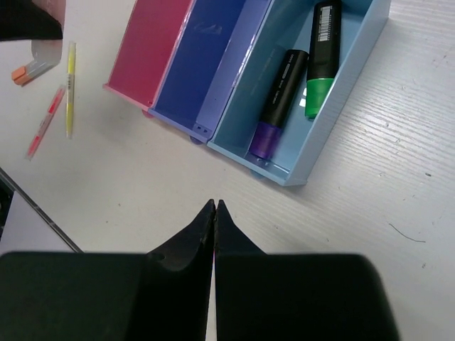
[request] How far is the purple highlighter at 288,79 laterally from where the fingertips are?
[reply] 0.063 m right.
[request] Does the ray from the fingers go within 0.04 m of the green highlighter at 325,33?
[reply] No.
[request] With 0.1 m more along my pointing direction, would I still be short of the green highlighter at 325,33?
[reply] Yes.
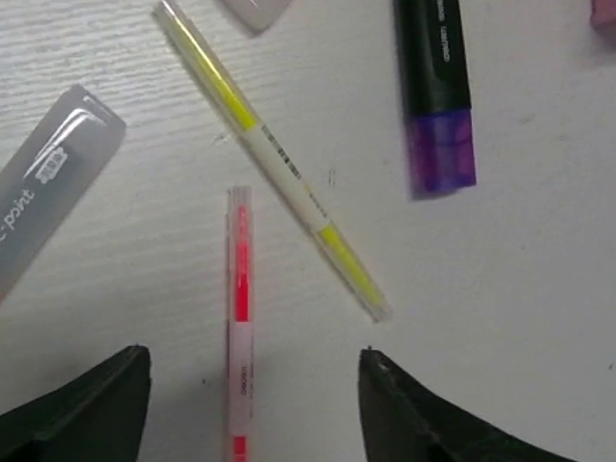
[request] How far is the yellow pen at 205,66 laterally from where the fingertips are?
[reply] 0.019 m left.
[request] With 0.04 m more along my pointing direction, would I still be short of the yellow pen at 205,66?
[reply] Yes.
